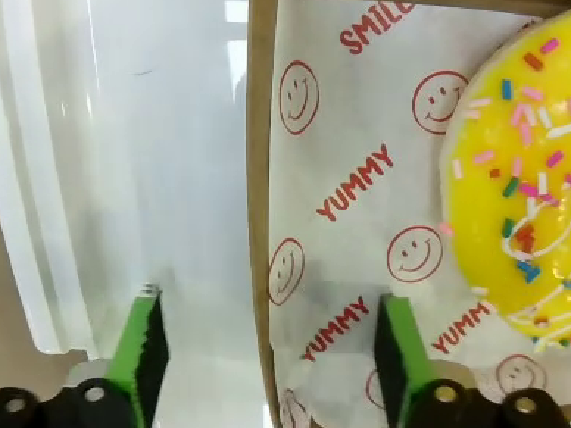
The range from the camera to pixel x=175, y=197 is 6 inches.
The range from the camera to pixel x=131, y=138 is 5 inches.
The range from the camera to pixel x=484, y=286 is 5 inches.
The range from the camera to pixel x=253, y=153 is 5 inches.
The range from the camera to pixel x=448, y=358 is 6 inches.
